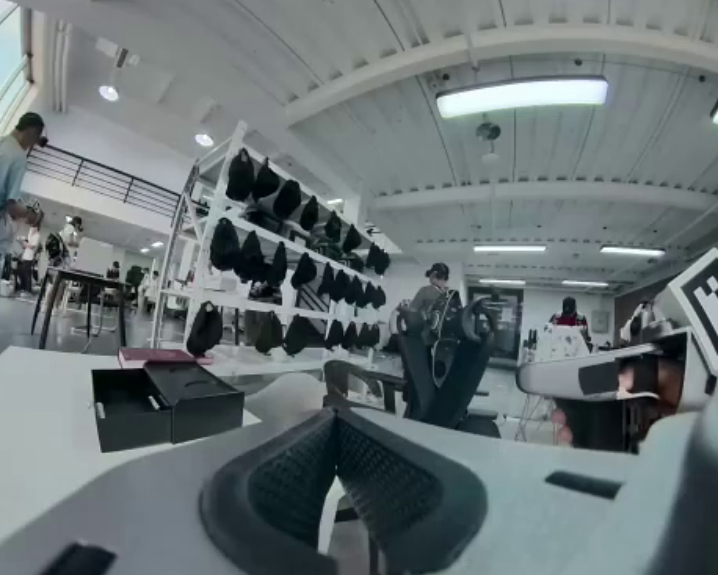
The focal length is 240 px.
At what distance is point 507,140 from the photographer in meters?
1.98

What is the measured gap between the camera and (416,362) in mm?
1259

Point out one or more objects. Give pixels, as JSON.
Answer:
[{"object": "box", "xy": [130, 411]}]

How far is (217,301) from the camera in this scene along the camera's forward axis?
1.01 metres

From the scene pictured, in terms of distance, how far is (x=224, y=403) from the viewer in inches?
13.87

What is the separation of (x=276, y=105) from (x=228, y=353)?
2.15 m

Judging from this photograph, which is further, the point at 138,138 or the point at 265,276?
the point at 138,138

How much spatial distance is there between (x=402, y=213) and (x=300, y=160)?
2.02m

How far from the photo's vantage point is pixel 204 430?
1.029 feet

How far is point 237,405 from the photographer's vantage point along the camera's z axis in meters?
0.37

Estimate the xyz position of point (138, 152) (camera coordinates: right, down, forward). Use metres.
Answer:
(-4.987, -3.235, 3.679)

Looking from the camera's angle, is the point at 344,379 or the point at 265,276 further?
the point at 344,379

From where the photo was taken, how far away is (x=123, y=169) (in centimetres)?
351.3

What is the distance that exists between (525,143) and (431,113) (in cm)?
102.8

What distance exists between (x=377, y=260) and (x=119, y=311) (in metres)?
2.38

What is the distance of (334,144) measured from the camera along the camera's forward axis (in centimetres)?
239.9

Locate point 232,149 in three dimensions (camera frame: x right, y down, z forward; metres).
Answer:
(-0.638, -0.731, 1.028)

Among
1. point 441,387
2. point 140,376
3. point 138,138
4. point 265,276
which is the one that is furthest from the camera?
point 138,138
